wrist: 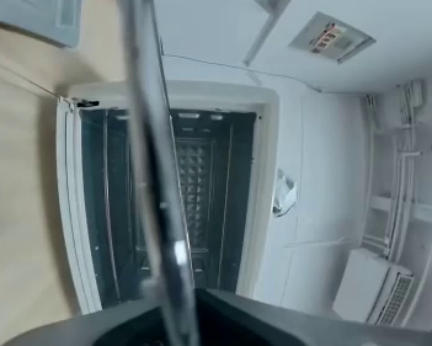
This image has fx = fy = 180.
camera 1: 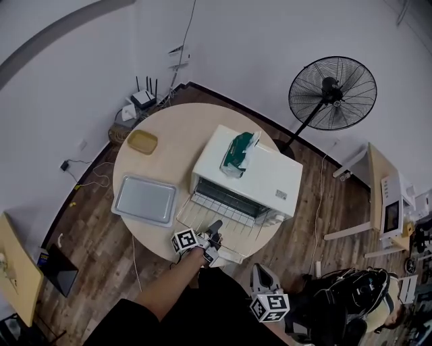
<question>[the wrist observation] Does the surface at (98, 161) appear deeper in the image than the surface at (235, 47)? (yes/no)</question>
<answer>no</answer>
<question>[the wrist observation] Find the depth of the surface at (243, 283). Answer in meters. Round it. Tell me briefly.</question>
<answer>Estimated at 0.2 m.</answer>
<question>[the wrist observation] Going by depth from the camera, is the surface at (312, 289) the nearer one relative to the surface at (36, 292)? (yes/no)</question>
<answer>no</answer>
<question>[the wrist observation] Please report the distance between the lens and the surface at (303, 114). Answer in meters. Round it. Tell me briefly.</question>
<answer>I'd say 1.9 m.</answer>
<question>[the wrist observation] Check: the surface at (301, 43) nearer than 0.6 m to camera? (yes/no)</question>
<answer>no</answer>
